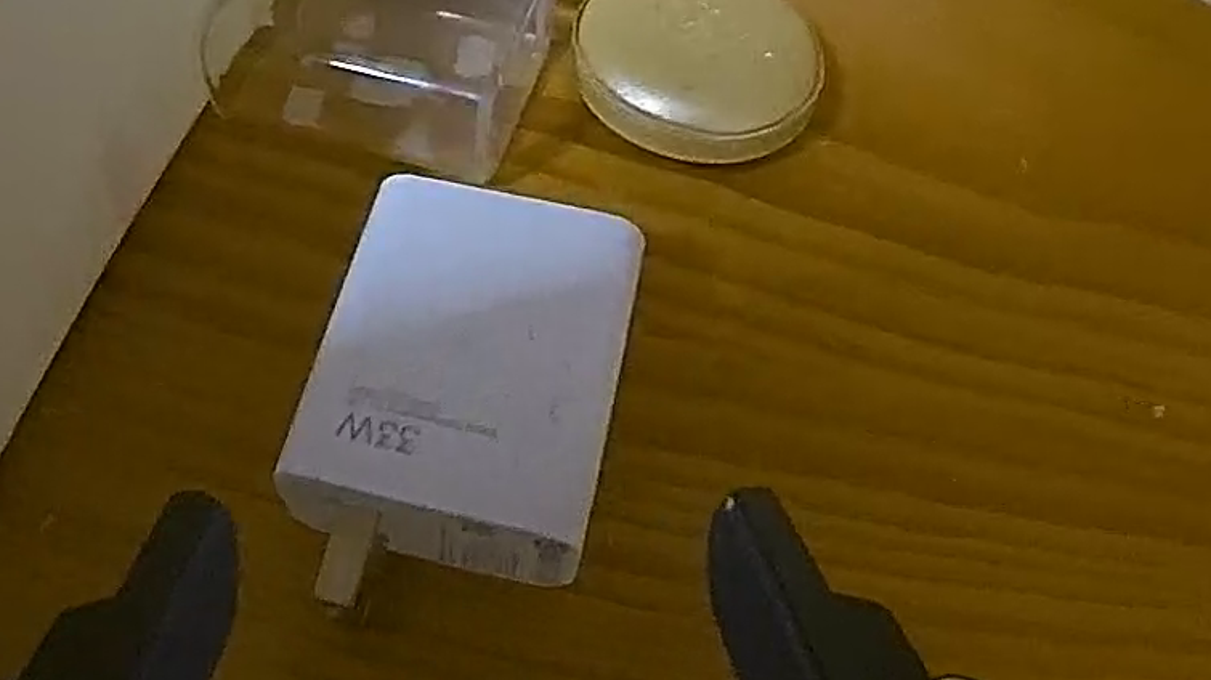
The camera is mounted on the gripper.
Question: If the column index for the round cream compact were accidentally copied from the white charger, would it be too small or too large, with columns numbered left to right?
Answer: too small

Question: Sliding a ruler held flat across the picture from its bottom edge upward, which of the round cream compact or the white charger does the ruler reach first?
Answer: the white charger

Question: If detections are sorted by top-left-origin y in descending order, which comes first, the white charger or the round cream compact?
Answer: the white charger

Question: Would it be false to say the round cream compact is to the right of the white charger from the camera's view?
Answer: no

